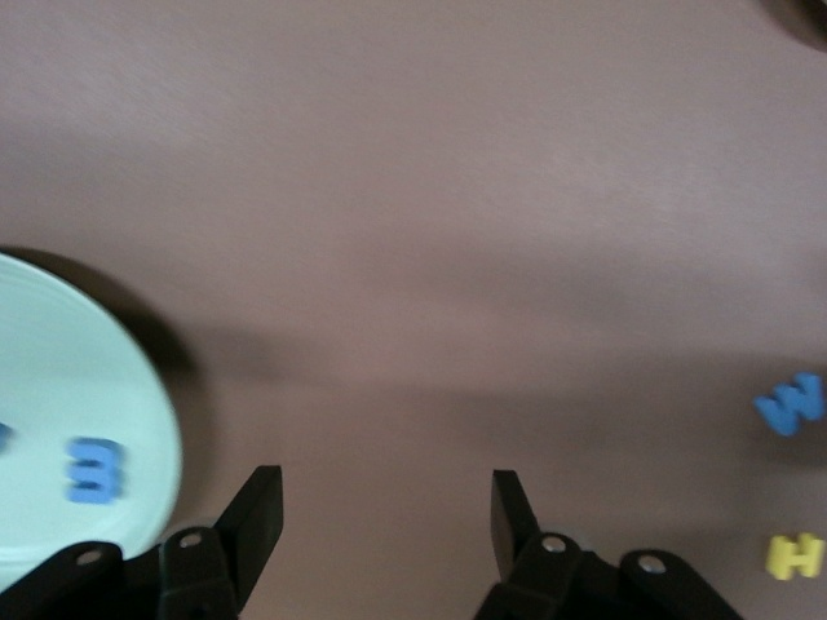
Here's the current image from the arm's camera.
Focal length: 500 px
EE vertical move in image to aim at the green plate near (78, 375): up
lateral move to align with the green plate near (78, 375): 17 centimetres to the left
